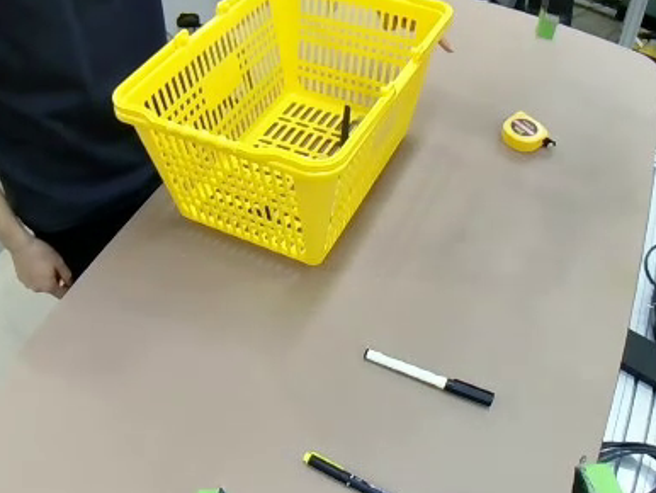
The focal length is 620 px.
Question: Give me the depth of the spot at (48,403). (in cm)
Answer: roughly 57.9 cm

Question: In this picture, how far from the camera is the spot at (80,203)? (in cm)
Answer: roughly 82.2 cm

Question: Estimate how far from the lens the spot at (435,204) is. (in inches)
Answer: roughly 29.7 in

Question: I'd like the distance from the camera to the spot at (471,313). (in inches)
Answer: roughly 25.6 in

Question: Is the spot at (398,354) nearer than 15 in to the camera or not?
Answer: no

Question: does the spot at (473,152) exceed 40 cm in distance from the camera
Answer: yes

